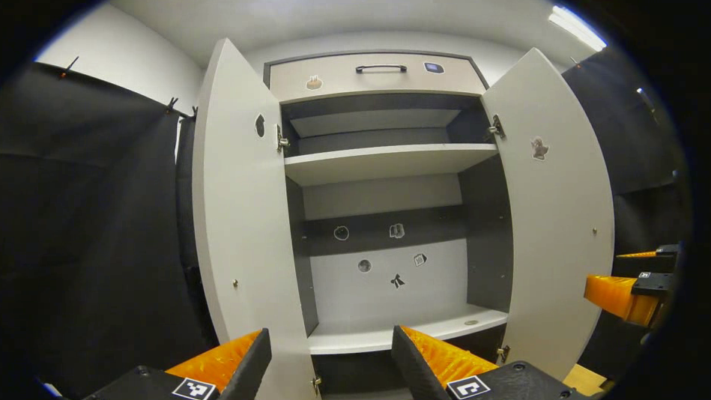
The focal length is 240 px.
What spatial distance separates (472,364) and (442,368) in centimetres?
1.4

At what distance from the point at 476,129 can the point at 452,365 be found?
46.8 centimetres

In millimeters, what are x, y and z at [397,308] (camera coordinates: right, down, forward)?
(106, 291, 511)

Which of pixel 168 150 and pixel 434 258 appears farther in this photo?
pixel 168 150

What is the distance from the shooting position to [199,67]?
137.4 centimetres

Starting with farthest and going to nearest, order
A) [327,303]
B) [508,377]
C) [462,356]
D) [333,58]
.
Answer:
[327,303]
[333,58]
[462,356]
[508,377]

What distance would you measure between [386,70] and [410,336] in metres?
0.413

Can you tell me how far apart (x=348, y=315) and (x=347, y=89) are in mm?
525

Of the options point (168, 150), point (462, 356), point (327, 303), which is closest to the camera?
point (462, 356)

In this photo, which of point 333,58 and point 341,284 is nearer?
point 333,58

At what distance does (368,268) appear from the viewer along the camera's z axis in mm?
521

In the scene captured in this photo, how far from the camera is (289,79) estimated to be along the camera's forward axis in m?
0.330

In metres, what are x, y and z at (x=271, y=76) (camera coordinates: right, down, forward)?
(-0.130, -0.235, 0.330)

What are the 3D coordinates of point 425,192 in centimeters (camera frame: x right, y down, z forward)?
(16.9, -2.4, 56.0)

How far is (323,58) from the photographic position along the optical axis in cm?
34.4

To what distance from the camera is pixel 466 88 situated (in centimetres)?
36.3

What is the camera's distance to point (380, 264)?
527mm

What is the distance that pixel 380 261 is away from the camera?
20.76 inches

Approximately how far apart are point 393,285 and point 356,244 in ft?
0.462

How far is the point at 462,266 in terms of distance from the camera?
1.763 ft

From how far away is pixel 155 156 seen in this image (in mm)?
721

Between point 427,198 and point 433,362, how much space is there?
506 millimetres
